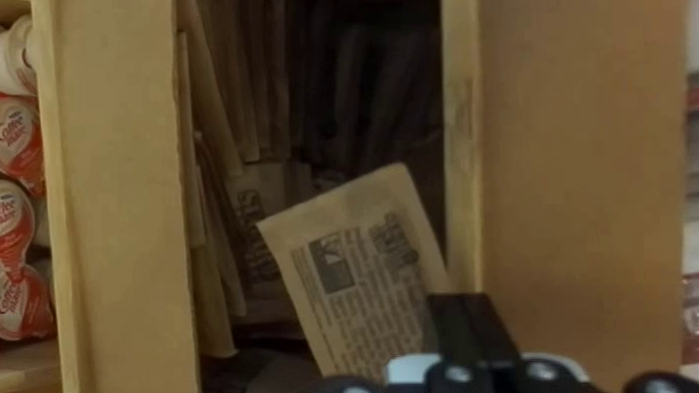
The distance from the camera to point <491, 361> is 133 mm.
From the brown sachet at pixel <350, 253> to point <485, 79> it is 54 mm.
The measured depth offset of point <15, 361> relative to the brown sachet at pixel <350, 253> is 127 mm.
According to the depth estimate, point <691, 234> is 175 mm from the camera.
